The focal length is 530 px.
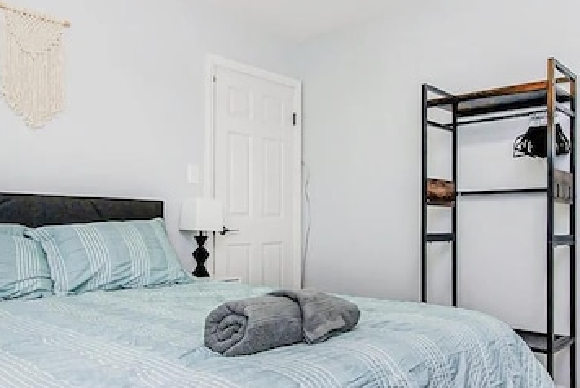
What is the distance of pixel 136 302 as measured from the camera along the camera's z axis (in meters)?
2.07

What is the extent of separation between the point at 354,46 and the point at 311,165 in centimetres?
96

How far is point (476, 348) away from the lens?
1475 millimetres

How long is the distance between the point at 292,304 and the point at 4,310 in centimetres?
113

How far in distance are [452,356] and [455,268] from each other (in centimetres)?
197

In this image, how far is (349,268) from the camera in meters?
3.97

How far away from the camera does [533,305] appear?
3017 millimetres

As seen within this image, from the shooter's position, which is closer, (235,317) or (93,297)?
(235,317)

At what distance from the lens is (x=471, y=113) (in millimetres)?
3299

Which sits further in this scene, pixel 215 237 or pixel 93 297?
pixel 215 237

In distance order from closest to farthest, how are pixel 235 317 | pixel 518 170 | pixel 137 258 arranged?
pixel 235 317
pixel 137 258
pixel 518 170

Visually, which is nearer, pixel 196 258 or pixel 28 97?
pixel 28 97

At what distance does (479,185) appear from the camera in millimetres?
3288

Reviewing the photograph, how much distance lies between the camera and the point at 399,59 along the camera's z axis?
375cm

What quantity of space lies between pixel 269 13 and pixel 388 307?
2697 mm

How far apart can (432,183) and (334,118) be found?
130 centimetres

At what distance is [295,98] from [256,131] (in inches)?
21.0

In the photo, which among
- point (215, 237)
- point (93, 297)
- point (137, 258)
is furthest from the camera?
point (215, 237)

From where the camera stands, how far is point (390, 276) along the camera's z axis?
12.2ft

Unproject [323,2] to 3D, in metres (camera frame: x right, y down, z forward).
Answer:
(0.23, -1.29, 3.67)

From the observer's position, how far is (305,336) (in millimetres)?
1300

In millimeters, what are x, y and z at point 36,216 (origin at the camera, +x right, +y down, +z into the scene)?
(-1272, 117, 2746)

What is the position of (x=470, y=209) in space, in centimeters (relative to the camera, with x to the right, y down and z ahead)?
(116, 10, 333)
